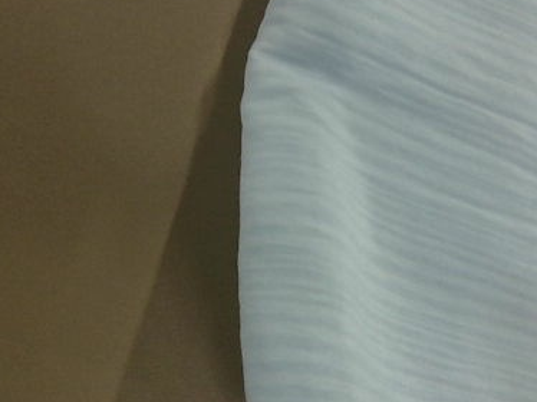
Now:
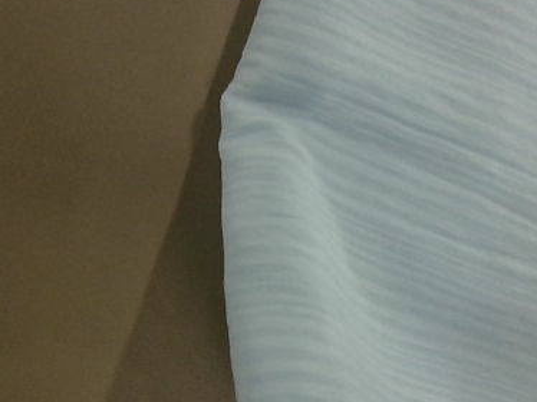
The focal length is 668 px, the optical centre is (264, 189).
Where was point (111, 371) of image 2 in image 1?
[124, 345]
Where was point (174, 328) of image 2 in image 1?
[190, 300]
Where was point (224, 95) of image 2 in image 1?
[241, 54]
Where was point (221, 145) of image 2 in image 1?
[243, 109]
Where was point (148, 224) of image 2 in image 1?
[162, 191]
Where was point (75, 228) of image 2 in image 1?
[85, 195]
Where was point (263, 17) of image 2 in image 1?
out of view
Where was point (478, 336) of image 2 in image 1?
[506, 308]
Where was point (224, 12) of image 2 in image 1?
out of view
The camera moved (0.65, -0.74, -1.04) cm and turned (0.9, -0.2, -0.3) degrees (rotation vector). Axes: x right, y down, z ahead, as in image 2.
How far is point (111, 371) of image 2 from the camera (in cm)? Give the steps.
In image 1: (124, 345)
Lens distortion: small
Corrected for the turn = (124, 345) rotated by (-0.9, 0.2, 0.3) degrees = (125, 355)
Parallax in y = 355 - 371 = -16 px
Pixels from centre = 355 - 189 = 166 px
Depth = (focal length × move down - pixels from centre × move ahead) / parallax = (668 × (-0.74) - 166 × (-1.04)) / (-16) = (-494.32 - (-172.64)) / (-16) = -321.68 / (-16) = 20.1 cm
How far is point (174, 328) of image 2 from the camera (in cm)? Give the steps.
In image 1: (190, 300)
Lens distortion: small
Corrected for the turn = (190, 300) rotated by (-0.9, 0.2, 0.3) degrees = (192, 310)
Parallax in x = 192 - 174 = 18 px
Pixels from centre = 192 - 264 = -72 px
Depth = (focal length × move right - pixels from centre × move ahead) / parallax = (668 × 0.65 - (-72) × (-1.04)) / 18 = (434.2 - 74.88) / 18 = 359.32 / 18 = 20.0 cm
